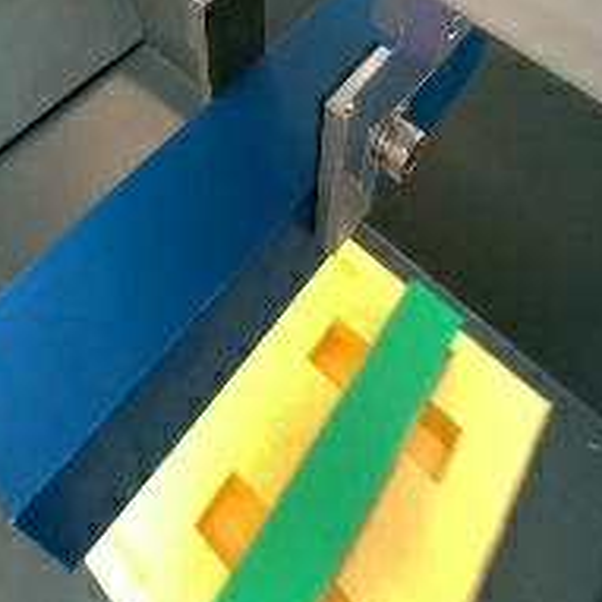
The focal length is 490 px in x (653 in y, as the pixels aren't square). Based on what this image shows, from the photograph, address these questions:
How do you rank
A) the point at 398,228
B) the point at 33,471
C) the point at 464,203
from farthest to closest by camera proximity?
the point at 398,228
the point at 464,203
the point at 33,471

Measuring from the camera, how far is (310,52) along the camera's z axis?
0.520ft

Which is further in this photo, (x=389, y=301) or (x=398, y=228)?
(x=398, y=228)

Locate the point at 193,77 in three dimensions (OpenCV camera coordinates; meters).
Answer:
(-0.110, -0.173, 0.490)

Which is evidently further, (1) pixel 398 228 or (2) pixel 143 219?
(1) pixel 398 228

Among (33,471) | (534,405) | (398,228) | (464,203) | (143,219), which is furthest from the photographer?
(398,228)

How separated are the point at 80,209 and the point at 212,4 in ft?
1.080

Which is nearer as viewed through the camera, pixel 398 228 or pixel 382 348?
pixel 382 348

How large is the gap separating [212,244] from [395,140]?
0.163 feet

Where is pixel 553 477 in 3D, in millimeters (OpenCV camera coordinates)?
(174, 92, 361)

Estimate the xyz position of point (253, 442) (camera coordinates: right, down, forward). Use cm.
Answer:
(-2.8, 6.3, 29.2)

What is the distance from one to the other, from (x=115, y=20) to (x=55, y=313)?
1.516ft

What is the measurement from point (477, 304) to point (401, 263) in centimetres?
6.4

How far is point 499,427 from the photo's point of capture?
0.311 m

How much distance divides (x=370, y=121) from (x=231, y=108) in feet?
0.150

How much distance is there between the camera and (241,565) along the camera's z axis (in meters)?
0.236

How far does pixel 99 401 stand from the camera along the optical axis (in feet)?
0.340

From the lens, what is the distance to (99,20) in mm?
481

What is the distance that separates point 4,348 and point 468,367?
28.1 cm

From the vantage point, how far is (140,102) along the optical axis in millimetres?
478

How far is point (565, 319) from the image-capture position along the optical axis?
1.191ft

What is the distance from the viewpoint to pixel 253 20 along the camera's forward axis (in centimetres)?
14.9

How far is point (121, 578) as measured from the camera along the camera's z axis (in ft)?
0.830
